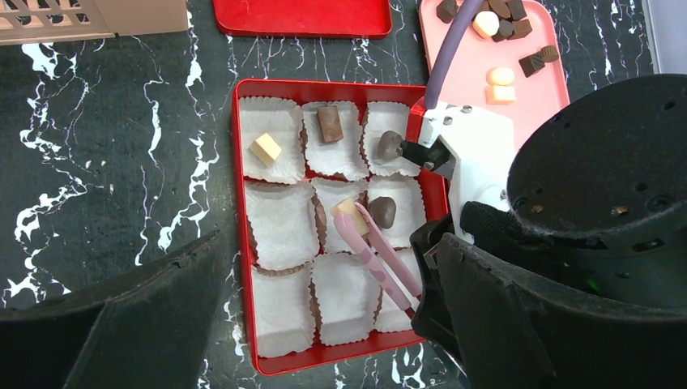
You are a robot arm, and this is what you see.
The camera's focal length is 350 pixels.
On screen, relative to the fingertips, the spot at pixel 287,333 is lower.
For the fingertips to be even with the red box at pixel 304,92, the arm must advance 21.4 centimetres.
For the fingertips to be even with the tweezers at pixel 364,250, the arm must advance 7.2 centimetres.
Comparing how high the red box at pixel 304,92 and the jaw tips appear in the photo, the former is higher.
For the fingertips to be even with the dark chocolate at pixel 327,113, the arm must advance 21.7 centimetres.
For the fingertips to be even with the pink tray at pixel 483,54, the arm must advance 36.0 centimetres.
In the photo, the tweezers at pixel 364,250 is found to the right of the gripper.
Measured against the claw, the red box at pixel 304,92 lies left.
